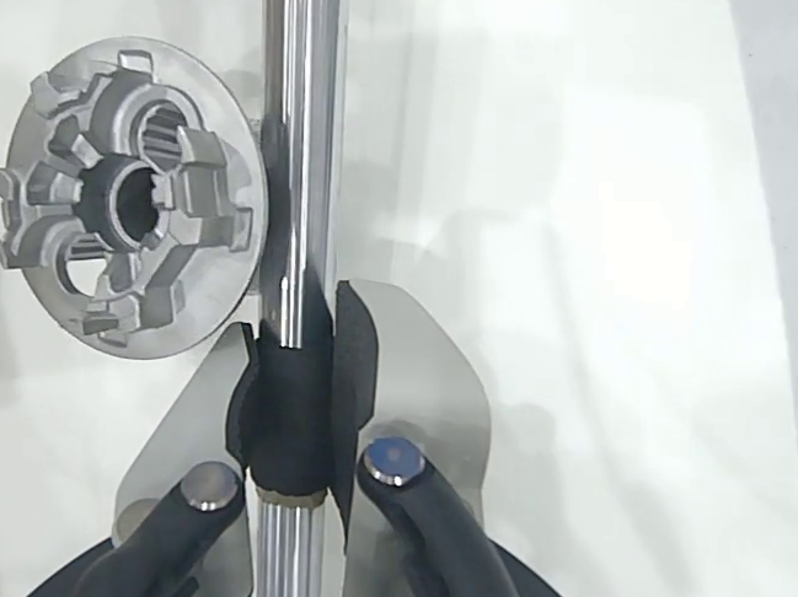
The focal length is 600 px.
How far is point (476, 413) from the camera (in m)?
0.094
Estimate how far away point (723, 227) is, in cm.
12.4
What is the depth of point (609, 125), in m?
0.128
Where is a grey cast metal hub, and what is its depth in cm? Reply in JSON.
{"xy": [111, 125], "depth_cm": 10.9}
